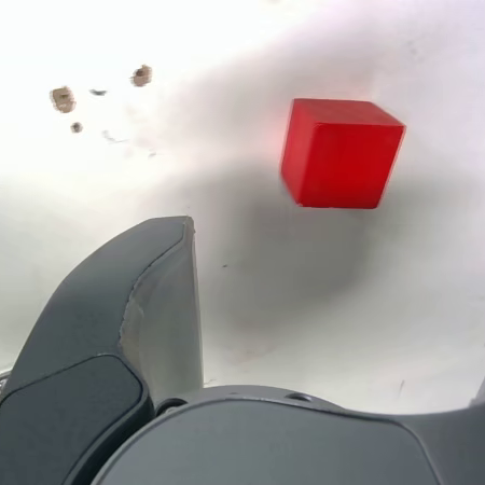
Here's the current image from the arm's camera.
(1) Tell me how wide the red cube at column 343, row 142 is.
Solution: roughly 5.1 centimetres
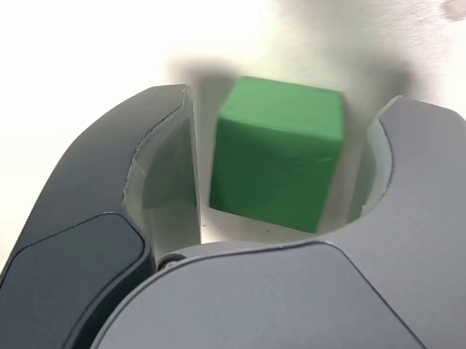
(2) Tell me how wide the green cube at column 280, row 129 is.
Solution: roughly 3.9 centimetres
